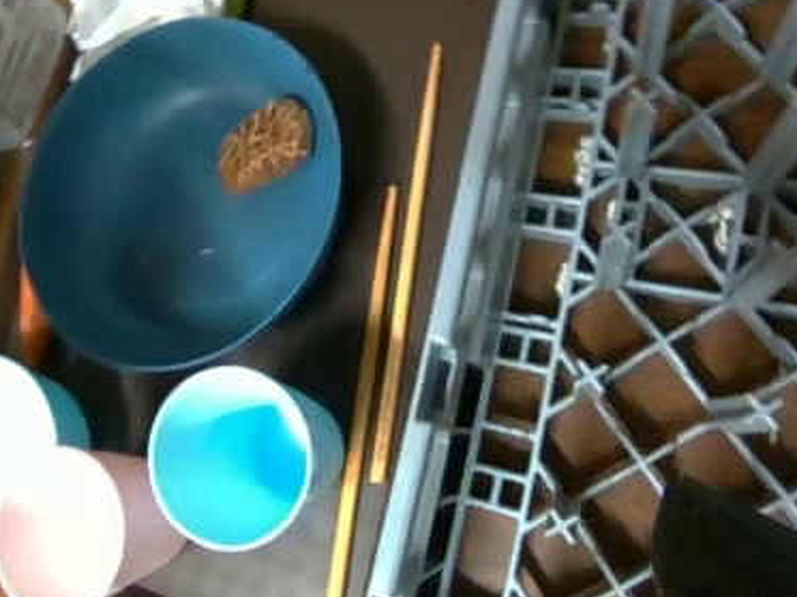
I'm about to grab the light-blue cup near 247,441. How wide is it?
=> Somewhere near 0.080 meters.
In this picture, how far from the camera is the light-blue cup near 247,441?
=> The camera is 0.351 meters from the light-blue cup near 247,441.
